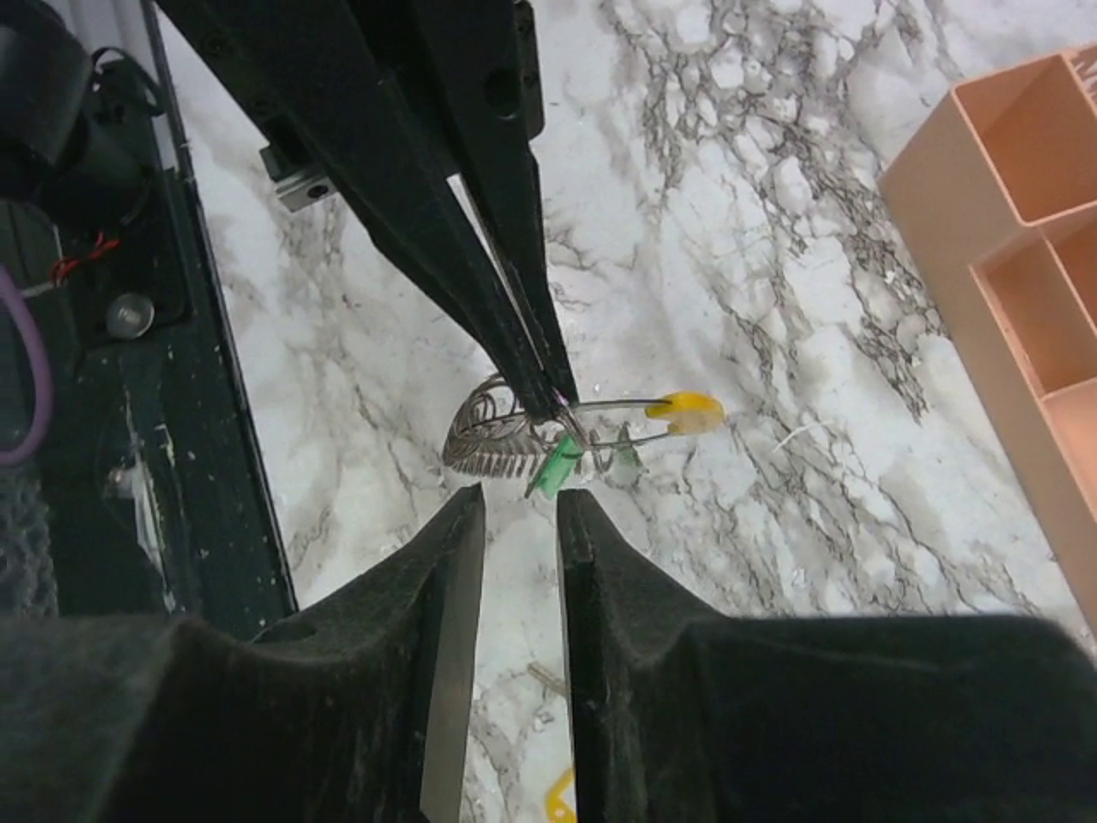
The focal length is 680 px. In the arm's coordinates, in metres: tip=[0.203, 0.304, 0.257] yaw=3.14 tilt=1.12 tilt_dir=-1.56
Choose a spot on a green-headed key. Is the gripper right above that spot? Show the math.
Green-headed key: pixel (557, 463)
Spot straight below the gripper: (547, 548)
Gap right in the picture ≈ 0.008 m
Gap up in the picture ≈ 0.015 m
Picture right, in the arm's axes = (cos(yaw), sin(yaw)) = (cos(3.14), sin(3.14)) = (-1.000, 0.002)
Picture up, in the arm's axes = (-sin(yaw), cos(yaw)) = (-0.002, -1.000)
Move = gap right * picture right + gap up * picture up = 0.008 * (-1.000, 0.002) + 0.015 * (-0.002, -1.000) = (-0.008, -0.015) m
Target = tip + move = (0.203, 0.304) + (-0.008, -0.015) = (0.195, 0.289) m
Length of the move = sqrt((-0.008)^2 + (-0.015)^2) = 0.017 m
Lined up (within 0.02 m)? 0.017 < 0.02, so yes
